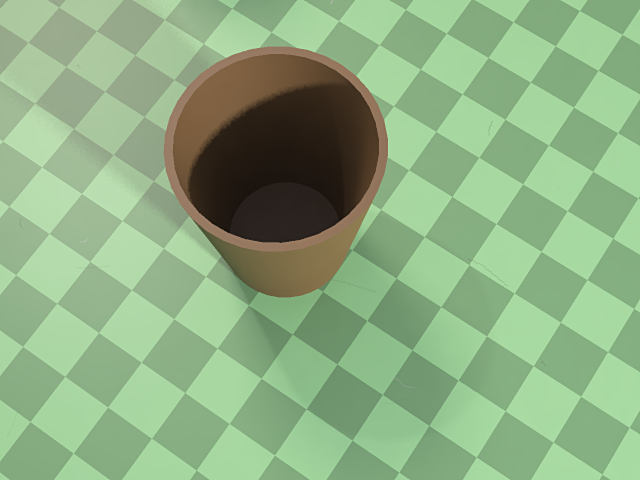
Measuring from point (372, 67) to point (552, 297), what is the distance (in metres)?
0.127

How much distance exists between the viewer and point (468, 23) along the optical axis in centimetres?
46.4

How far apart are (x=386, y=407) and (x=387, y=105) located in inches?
5.19

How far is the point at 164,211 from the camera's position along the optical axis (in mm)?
435

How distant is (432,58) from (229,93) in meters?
0.126

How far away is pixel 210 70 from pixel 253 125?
0.043m

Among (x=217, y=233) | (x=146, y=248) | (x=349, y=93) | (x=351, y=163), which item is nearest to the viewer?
(x=217, y=233)

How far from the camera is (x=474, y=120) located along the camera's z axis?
1.470 ft

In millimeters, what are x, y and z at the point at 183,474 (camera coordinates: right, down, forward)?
(-53, 90, 399)

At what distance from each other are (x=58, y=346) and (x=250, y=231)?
0.296 feet

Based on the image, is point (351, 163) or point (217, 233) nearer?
point (217, 233)

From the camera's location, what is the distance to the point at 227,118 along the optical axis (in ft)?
1.240

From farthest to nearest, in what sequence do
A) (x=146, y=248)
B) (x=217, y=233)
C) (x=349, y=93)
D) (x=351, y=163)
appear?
(x=146, y=248) → (x=351, y=163) → (x=349, y=93) → (x=217, y=233)

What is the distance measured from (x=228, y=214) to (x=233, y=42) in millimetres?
87

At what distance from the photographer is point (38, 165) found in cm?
44.2

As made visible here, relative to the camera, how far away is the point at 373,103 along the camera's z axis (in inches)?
13.71

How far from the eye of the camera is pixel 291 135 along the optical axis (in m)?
0.401

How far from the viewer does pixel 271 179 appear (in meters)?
0.431

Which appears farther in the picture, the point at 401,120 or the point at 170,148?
the point at 401,120

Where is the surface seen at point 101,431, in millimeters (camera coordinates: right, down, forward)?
(-86, 75, 405)

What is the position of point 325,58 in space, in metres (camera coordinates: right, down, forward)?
(0.002, -0.062, 0.354)

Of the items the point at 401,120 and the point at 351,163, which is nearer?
the point at 351,163

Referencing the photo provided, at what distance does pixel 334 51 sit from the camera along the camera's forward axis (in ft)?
1.507
